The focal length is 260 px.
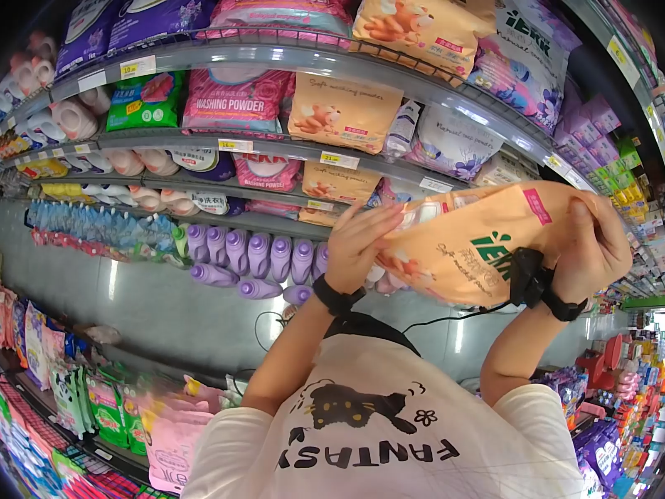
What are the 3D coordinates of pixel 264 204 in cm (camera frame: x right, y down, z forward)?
(-32.6, -21.5, 117.7)

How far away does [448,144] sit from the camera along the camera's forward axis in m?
0.522

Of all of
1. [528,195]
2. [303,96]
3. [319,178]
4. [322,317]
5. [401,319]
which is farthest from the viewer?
[401,319]

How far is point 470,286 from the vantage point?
0.931 ft

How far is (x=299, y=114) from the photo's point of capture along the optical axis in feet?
1.602

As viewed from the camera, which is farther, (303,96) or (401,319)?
(401,319)

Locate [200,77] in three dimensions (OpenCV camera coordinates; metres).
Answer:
(-0.331, -0.431, 0.467)

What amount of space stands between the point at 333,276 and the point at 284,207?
89.9 centimetres

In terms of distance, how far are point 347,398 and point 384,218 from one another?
0.204m

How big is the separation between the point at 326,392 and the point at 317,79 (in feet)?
1.719

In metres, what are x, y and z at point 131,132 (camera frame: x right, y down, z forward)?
(-0.611, -0.361, 0.533)

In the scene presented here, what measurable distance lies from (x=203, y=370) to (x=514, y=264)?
162.5cm

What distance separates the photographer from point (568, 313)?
0.164m

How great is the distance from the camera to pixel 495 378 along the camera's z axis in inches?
10.72

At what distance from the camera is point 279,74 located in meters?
0.491

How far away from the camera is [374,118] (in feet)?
1.545

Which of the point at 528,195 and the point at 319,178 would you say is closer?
the point at 528,195

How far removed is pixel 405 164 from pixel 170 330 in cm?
149.4

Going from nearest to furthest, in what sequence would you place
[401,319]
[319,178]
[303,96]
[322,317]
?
1. [322,317]
2. [303,96]
3. [319,178]
4. [401,319]

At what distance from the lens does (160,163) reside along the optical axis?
79.8cm

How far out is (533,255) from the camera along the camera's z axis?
0.648ft

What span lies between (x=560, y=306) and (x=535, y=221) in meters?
0.091

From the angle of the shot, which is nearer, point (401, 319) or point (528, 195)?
point (528, 195)
